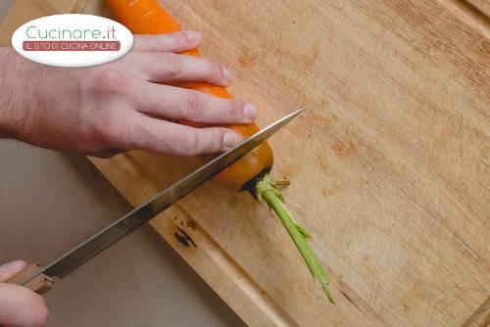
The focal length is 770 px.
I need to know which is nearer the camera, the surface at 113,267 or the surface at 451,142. surface at 451,142
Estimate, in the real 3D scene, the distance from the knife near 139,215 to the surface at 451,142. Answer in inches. 8.4
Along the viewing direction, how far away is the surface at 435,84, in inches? 20.6
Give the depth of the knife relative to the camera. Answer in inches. 19.0
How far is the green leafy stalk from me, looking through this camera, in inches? 20.0
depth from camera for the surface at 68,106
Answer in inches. 20.3
